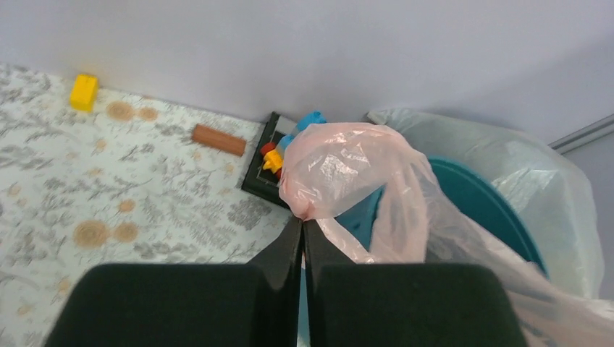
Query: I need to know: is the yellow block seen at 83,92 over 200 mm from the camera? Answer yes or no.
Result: yes
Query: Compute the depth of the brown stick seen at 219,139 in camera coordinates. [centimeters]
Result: 53.7 cm
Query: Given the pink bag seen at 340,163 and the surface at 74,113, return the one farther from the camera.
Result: the surface at 74,113
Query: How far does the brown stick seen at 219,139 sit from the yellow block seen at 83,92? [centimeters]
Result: 20.9 cm
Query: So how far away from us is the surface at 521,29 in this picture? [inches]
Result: 17.1 in
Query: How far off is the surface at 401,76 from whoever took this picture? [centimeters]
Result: 51.1 cm
